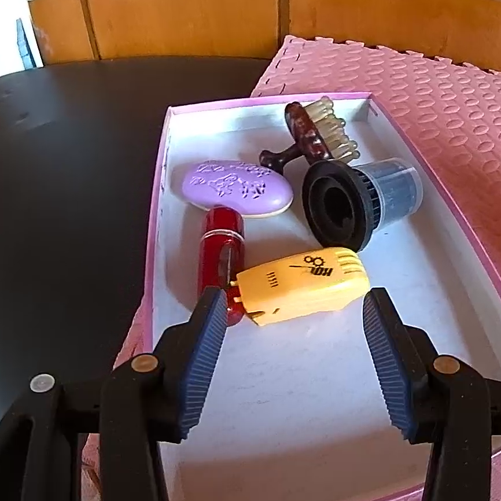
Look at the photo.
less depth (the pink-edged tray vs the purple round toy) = pink-edged tray
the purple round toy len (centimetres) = 7.5
